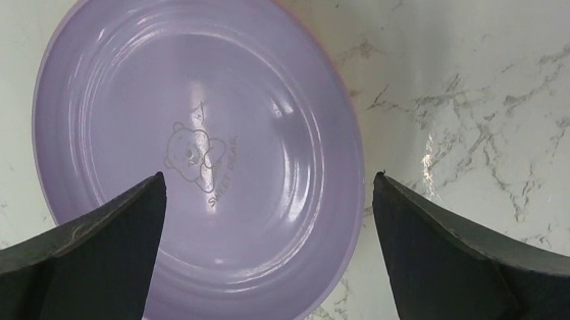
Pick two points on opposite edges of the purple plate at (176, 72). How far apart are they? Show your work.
Actual size ≈ 19.1 cm
Opposite edges: (72, 8), (331, 288)
Size in pixels = √((331 - 72)² + (288 - 8)²) = 381 px
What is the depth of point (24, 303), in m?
0.07
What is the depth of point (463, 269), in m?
0.08
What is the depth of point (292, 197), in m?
0.24
